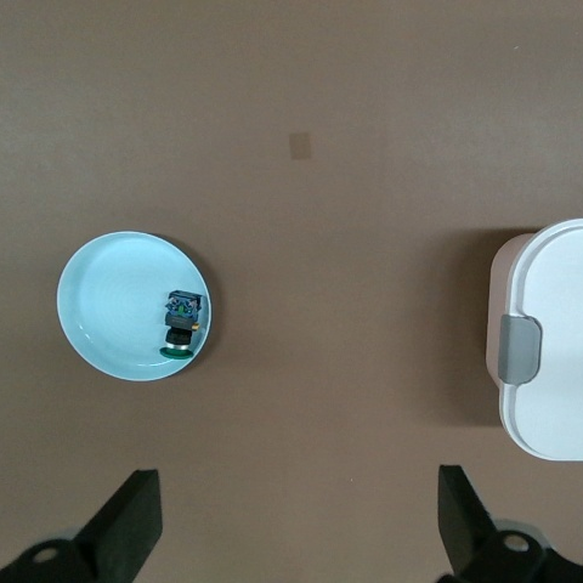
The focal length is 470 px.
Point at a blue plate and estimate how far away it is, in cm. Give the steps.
Location: (115, 284)
Edge pixels: (82, 357), (185, 255)
Span in pixels = sqrt((185 - 82)^2 + (357 - 255)^2) = 145 px
Real span ≈ 18.1 cm
Distance = focal length * real span / span in pixels = 470 * 18.1 / 145 = 58.7 cm
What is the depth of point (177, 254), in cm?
56.3
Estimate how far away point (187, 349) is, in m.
0.572
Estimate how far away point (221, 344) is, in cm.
59.2
